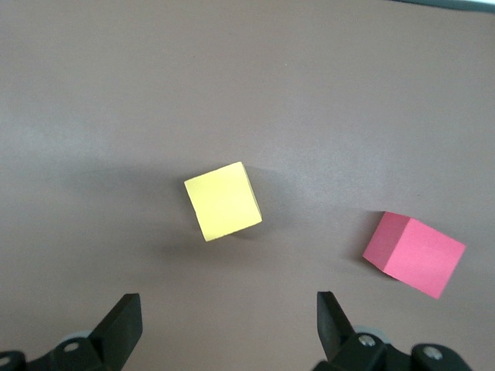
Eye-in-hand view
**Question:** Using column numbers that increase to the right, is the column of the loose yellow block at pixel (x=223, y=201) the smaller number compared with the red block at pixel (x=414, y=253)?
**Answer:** yes

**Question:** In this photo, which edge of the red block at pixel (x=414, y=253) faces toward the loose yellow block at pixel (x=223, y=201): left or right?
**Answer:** left

